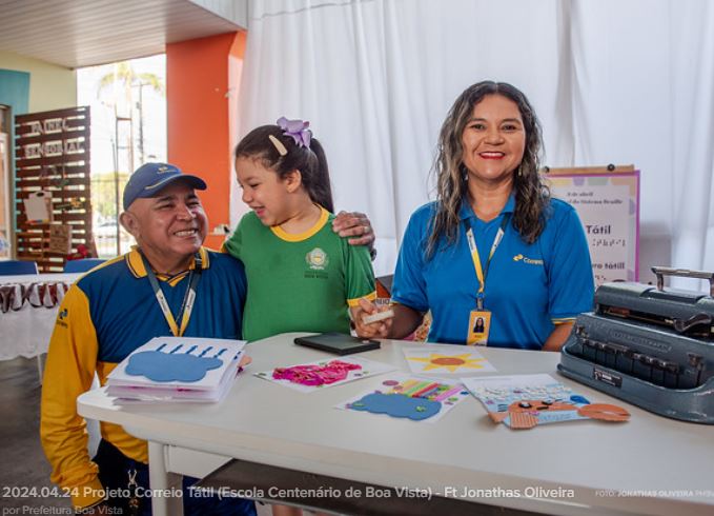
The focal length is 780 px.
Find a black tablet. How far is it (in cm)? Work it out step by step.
Location: (338, 343)
Opposite edges: (294, 340), (379, 346)
Apparent size = sqrt((379 - 294)**2 + (346 - 340)**2) = 85 px
Physical size ~ 18.9 cm
Depth = focal length * physical size / apparent size = 780 * 18.9 / 85 = 173.4 cm
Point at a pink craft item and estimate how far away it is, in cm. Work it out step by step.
Location: (315, 373)
Opposite edges: (272, 376), (361, 368)
Apparent size = sqrt((361 - 272)**2 + (376 - 368)**2) = 89 px
Physical size ~ 17.3 cm
Depth = focal length * physical size / apparent size = 780 * 17.3 / 89 = 151.6 cm
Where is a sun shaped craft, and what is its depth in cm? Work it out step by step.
Location: (449, 361)
Opposite edges: (408, 359), (485, 361)
Apparent size = sqrt((485 - 408)**2 + (361 - 359)**2) = 77 px
Physical size ~ 16.0 cm
Depth = focal length * physical size / apparent size = 780 * 16.0 / 77 = 162.1 cm
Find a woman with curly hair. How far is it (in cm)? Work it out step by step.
Location: (490, 237)
Opposite edges: (484, 342), (501, 83)
Apparent size = sqrt((501 - 484)**2 + (342 - 83)**2) = 260 px
Physical size ~ 66.1 cm
Depth = focal length * physical size / apparent size = 780 * 66.1 / 260 = 198.3 cm
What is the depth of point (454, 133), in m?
2.09
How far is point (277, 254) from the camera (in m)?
2.02
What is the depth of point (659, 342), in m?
1.33
